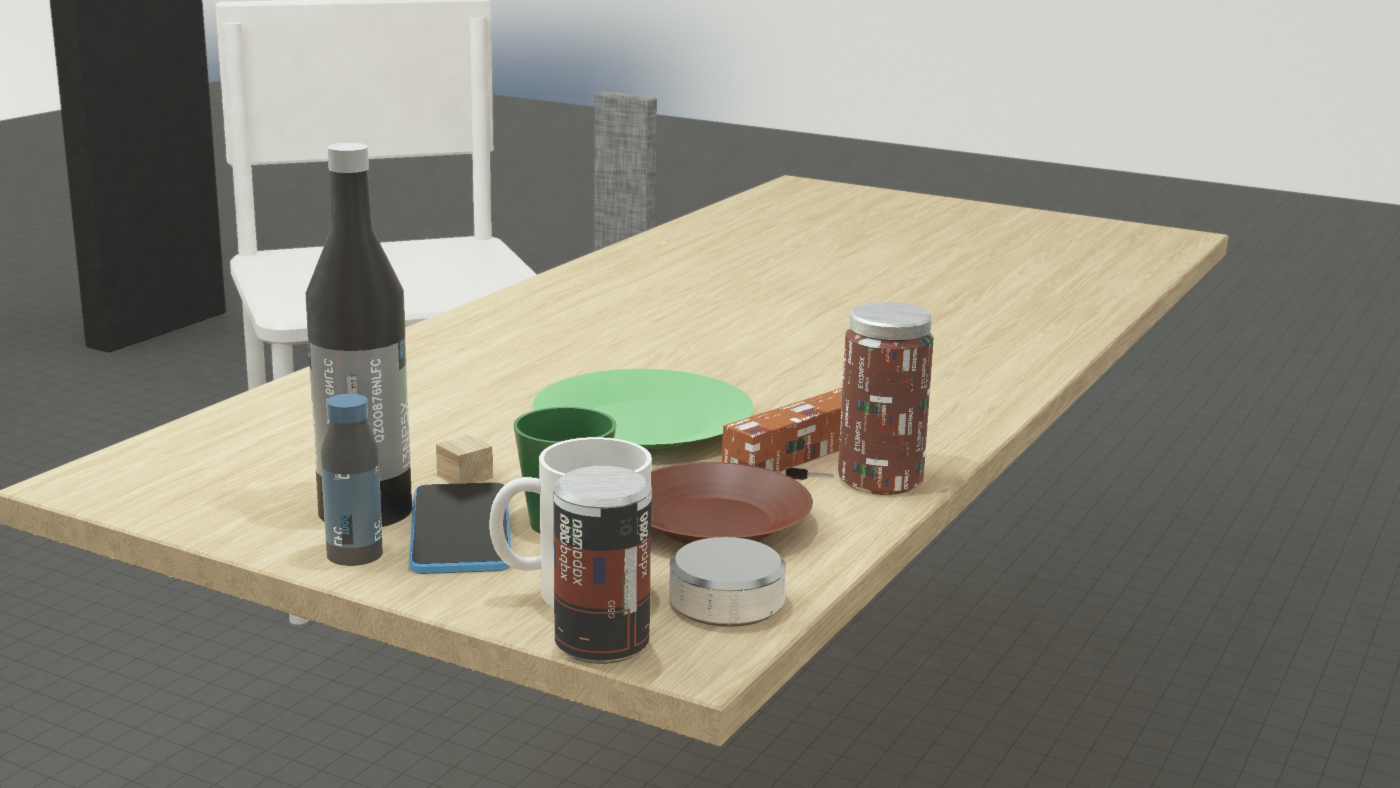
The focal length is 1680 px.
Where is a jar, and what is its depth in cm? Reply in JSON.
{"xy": [885, 397], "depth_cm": 140.0}
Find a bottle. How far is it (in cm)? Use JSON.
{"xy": [360, 331], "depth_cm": 129.1}
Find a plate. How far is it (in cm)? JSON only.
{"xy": [653, 404], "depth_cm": 162.4}
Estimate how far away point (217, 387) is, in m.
3.43
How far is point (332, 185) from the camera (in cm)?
128.1
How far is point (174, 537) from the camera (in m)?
1.32
